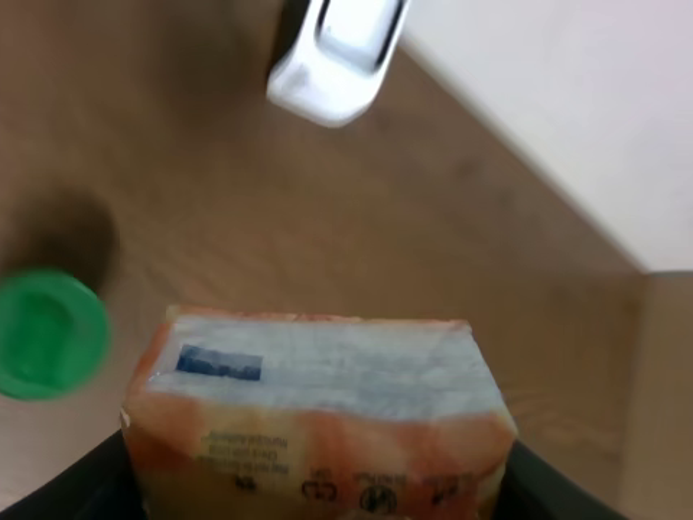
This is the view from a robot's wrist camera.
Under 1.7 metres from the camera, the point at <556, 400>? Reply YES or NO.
YES

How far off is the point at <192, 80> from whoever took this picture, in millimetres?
363

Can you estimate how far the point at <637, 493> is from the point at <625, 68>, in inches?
27.0

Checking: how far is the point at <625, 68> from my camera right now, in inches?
19.0

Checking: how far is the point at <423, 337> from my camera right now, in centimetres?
7.9

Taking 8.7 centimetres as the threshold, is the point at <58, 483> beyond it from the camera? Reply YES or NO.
NO

